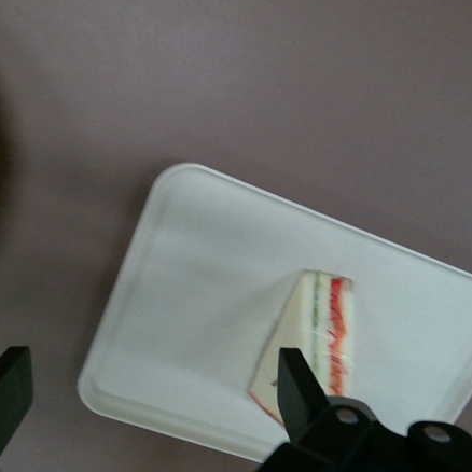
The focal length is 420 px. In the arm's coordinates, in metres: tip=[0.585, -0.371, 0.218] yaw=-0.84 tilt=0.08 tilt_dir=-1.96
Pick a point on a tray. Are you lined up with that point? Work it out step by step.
Tray: at (219, 251)
Going straight down, the gripper lands at: (165, 220)
Gap right in the image ≈ 0.048 m
Gap up in the image ≈ -0.031 m
Image right, in the arm's axes = (cos(yaw), sin(yaw)) = (cos(-0.84), sin(-0.84)) = (0.667, -0.745)
Image up, in the arm's axes = (-sin(yaw), cos(yaw)) = (0.745, 0.667)
Move = gap right * image right + gap up * image up = 0.048 * (0.667, -0.745) + (-0.031) * (0.745, 0.667) = (0.009, -0.056) m
Goal = tip + move = (0.585, -0.371) + (0.009, -0.056) = (0.594, -0.427) m
Distance to move = sqrt(0.009^2 + (-0.056)^2) = 0.057 m
Lined up (within 0.02 m)? 0.057 >= 0.02, so no
